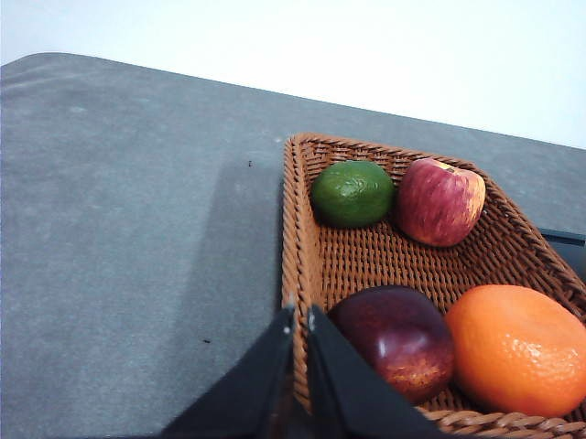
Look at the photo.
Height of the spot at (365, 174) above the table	7 cm
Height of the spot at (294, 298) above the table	6 cm
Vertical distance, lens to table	21 cm
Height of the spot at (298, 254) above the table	6 cm
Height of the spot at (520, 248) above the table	5 cm
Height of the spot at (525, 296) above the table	7 cm
